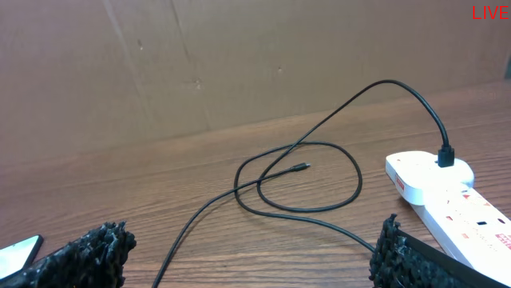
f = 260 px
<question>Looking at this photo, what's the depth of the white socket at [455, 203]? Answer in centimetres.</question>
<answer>26.7</answer>
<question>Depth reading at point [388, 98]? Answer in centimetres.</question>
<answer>58.0</answer>
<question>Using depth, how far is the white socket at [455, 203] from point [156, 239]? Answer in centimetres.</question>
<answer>35.9</answer>
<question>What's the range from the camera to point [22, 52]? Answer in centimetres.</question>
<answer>59.3</answer>
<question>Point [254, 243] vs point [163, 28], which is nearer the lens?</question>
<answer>point [254, 243]</answer>
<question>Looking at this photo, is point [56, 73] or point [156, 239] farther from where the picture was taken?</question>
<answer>point [56, 73]</answer>
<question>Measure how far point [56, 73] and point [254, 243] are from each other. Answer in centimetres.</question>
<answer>62.7</answer>
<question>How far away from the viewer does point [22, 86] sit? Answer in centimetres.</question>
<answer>63.1</answer>
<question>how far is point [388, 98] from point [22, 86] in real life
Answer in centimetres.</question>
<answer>87.3</answer>
